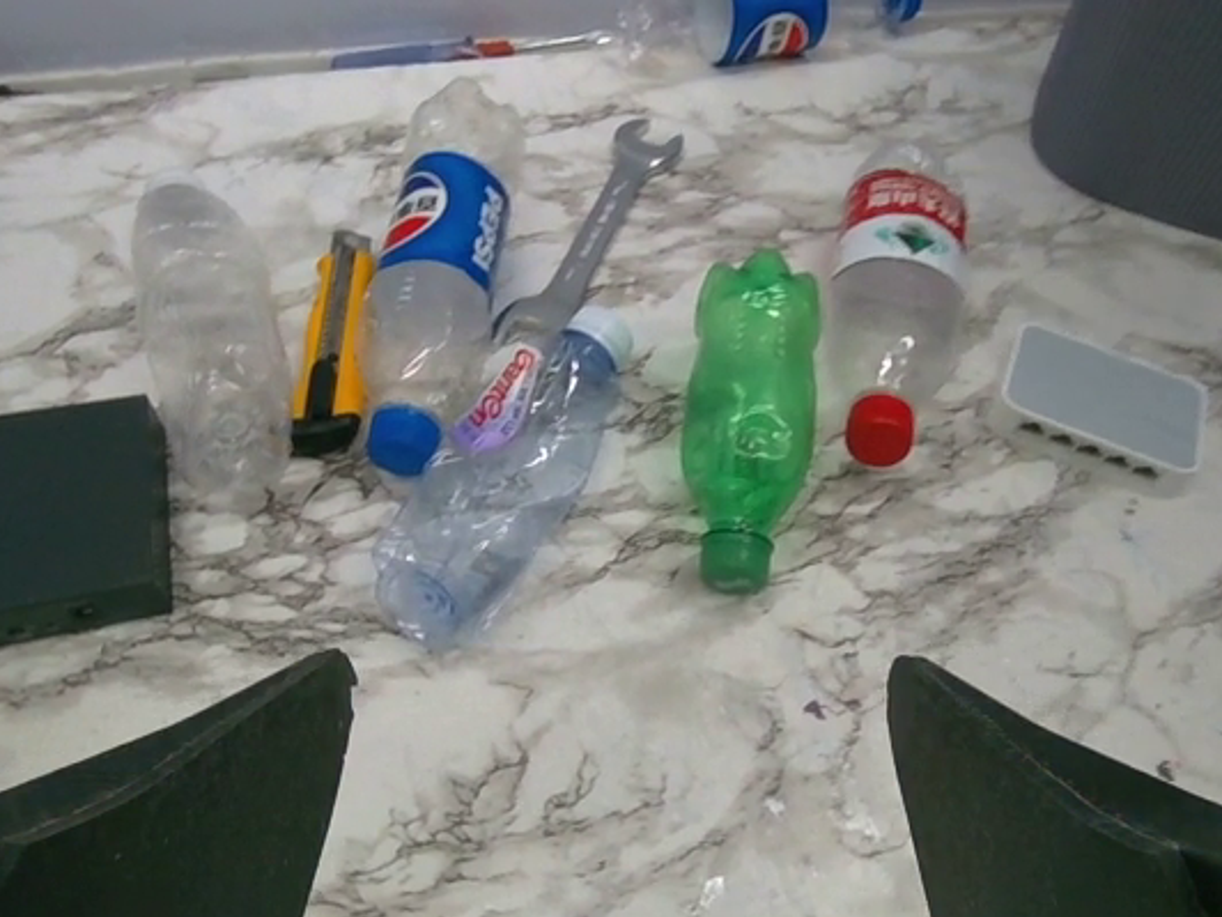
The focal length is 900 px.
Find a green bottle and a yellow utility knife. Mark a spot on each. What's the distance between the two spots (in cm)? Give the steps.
Green bottle: at (752, 389), depth ≈ 39.3 cm
Yellow utility knife: at (334, 391), depth ≈ 41.7 cm
Offset across the image ≈ 19.2 cm
Depth offset = 41.7 − 39.3 = 2.4 cm
Distance = √(offset across the image² + depth offset²) = √(19.2² + 2.4²) = 19.3 cm
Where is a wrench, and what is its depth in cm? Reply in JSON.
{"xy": [639, 159], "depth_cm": 55.4}
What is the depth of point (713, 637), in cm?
39.0
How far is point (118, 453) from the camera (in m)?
0.38
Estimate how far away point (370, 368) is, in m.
0.41
